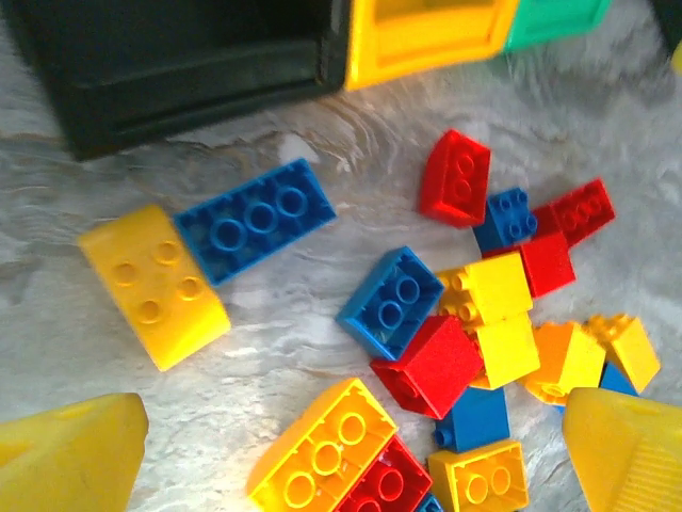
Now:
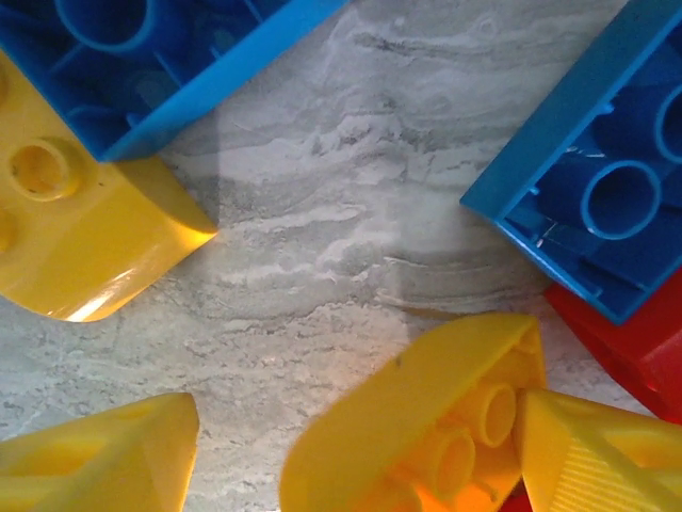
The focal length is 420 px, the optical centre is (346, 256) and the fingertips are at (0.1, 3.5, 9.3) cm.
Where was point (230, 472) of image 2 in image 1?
[209, 482]
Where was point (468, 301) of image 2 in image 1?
[337, 368]
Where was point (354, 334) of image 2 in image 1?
[286, 386]
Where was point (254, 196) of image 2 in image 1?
[246, 314]
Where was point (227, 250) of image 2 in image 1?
[230, 339]
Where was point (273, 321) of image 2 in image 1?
[247, 378]
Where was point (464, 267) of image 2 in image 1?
[335, 351]
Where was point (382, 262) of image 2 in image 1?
[300, 348]
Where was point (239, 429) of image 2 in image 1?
[219, 449]
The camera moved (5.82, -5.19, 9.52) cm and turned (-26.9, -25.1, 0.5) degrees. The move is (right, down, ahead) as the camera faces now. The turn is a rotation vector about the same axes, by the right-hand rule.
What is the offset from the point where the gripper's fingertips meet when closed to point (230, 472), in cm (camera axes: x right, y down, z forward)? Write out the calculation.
In image 1: (209, 482)
Lens distortion: small
With the camera's turn undone = (209, 482) rotated by (26.9, 25.1, -0.5) degrees = (407, 260)
Shift in y = 260 − 472 = -212 px
Pixels from centre = 260 − 256 = 4 px
Depth = (focal length × move down − pixels from centre × move ahead) / shift = (420 × (-5.19) − 4 × 9.52) / (-212) = (-2179.8 − 38.08) / (-212) = -2217.88 / (-212) = 10.5 cm
Right of the camera = (x − centre x) × depth / focal length = (230 − 346) × 10.5 / 420 = -2.9 cm
Down from the camera = (y − centre y) × depth / focal length = (472 − 256) × 10.5 / 420 = 5.4 cm
Offset = (right, down, depth) − fingertips = (-2.9, 5.4, 10.5) − (0.1, 3.5, 9.3) = (-3.0, 1.9, 1.2) cm
Would closing now pinch that exact spot? no
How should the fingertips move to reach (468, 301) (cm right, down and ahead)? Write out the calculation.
In image 1: (337, 368)
Lens distortion: small
With the camera's turn undone = (337, 368) rotated by (26.9, 25.1, -0.5) degrees = (535, 164)
Shift in y = 164 − 301 = -137 px
Pixels from centre = 164 − 256 = -92 px
Depth = (focal length × move down − pixels from centre × move ahead) / shift = (420 × (-5.19) − (-92) × 9.52) / (-137) = (-2179.8 − (-875.84)) / (-137) = -1303.96 / (-137) = 9.5 cm
Right of the camera = (x − centre x) × depth / focal length = (468 − 346) × 9.5 / 420 = 2.8 cm
Down from the camera = (y − centre y) × depth / focal length = (301 − 256) × 9.5 / 420 = 1.0 cm
Offset = (right, down, depth) − fingertips = (2.8, 1.0, 9.5) − (0.1, 3.5, 9.3) = (2.7, -2.5, 0.2) cm
Would closing now pinch that exact spot? no
